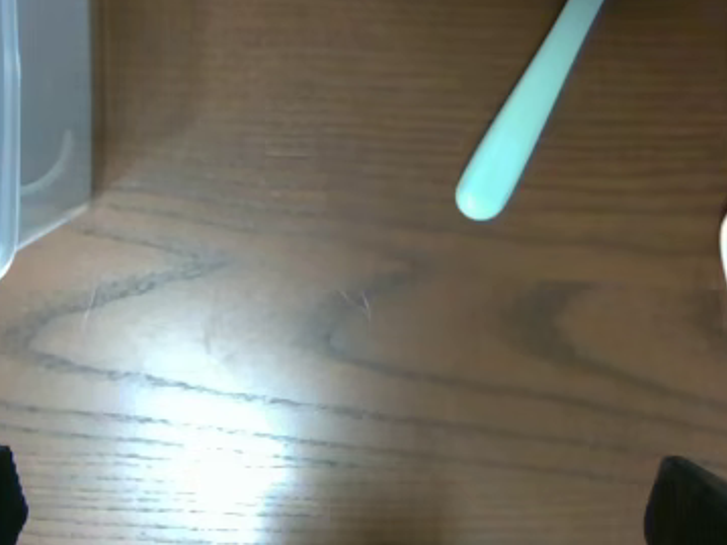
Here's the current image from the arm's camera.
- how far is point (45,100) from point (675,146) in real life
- 26.5 cm
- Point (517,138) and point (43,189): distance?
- 20.4 cm
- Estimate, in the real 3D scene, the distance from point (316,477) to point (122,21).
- 22.1 cm
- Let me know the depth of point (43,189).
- 27.8 cm
